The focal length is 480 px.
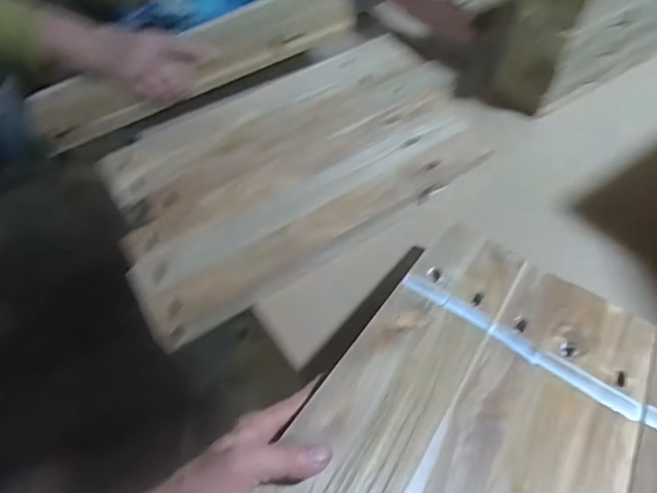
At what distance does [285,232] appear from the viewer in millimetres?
559

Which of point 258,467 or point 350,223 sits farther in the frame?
point 350,223

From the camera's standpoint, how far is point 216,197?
0.572 meters

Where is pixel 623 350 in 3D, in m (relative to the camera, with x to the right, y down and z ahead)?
(0.270, 0.095, 0.443)

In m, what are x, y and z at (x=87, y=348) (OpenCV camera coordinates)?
(-0.758, 0.320, 1.523)

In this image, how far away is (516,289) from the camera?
47.4cm

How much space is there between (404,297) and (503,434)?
140mm

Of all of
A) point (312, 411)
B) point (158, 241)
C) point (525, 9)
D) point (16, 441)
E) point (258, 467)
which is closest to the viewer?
point (258, 467)

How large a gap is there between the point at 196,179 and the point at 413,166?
0.871 ft

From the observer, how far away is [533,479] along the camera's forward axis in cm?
34.9

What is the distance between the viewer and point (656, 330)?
0.462 meters

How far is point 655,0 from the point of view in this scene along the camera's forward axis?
0.625 m

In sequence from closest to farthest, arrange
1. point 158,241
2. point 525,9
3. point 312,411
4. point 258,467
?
point 258,467
point 312,411
point 158,241
point 525,9

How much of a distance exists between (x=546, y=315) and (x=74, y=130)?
23.11 inches

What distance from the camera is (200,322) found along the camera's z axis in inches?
20.29

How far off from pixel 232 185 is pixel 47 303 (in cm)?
117.5

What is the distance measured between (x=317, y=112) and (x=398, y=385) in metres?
0.384

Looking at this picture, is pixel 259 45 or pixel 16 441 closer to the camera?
pixel 259 45

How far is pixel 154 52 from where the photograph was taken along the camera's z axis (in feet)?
1.976

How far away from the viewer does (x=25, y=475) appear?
4.508 ft

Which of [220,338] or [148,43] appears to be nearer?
[148,43]

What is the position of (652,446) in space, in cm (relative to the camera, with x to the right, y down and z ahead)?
(25.4, 15.7, 37.9)

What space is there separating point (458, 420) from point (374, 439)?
0.229 feet
